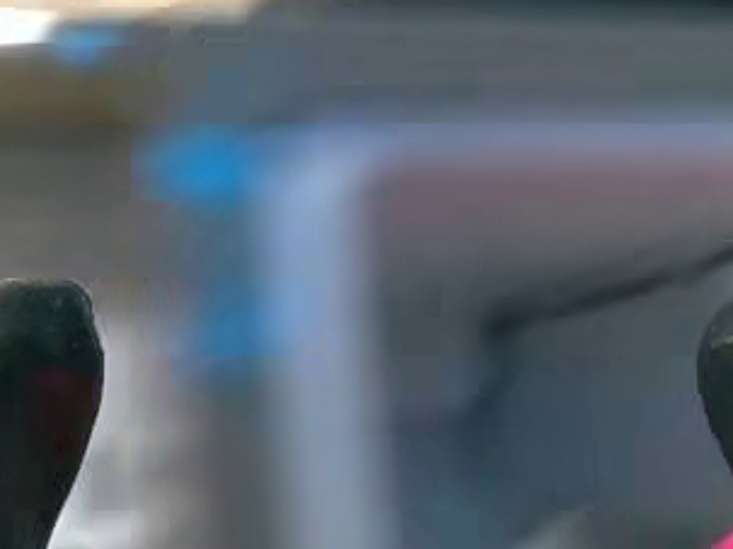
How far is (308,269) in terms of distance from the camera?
186 millimetres

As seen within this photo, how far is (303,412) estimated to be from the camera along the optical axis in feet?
0.600

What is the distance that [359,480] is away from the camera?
0.609 ft

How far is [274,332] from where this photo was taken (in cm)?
18.4

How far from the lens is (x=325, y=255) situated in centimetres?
18.6

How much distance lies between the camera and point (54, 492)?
3.48 inches

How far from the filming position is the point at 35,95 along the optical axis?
0.810m

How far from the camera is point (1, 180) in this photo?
0.900 metres
